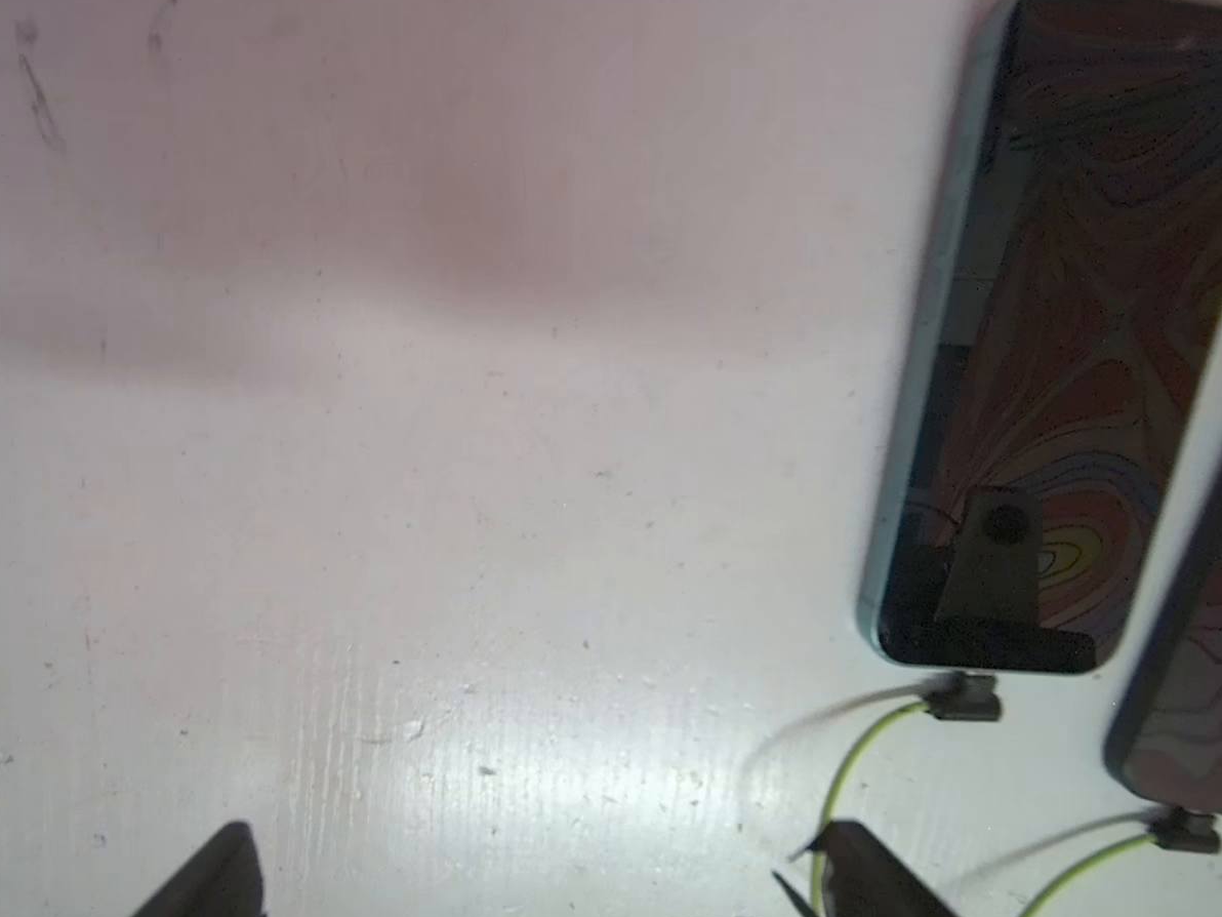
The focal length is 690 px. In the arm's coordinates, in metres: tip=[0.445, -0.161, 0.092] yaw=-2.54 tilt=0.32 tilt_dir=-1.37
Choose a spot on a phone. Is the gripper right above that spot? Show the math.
Phone: at (1125, 91)
Going straight down, the gripper lands at: (497, 640)
Offset right in the picture ≈ 0.138 m
Offset up in the picture ≈ 0.119 m
Picture right, in the arm's axes = (cos(yaw), sin(yaw)) = (cos(-2.54), sin(-2.54)) = (-0.824, -0.566)
Picture up, in the arm's axes = (-sin(yaw), cos(yaw)) = (0.566, -0.824)
Move = offset right × picture right + offset up × picture up = 0.138 × (-0.824, -0.566) + 0.119 × (0.566, -0.824) = (-0.046, -0.176) m
New position = tip + move = (0.445, -0.161) + (-0.046, -0.176) = (0.399, -0.337) m
Distance to move = √((-0.046)² + (-0.176)²) = 0.182 m
Lined up (within 0.02 m)? 0.182 ≥ 0.02, so no
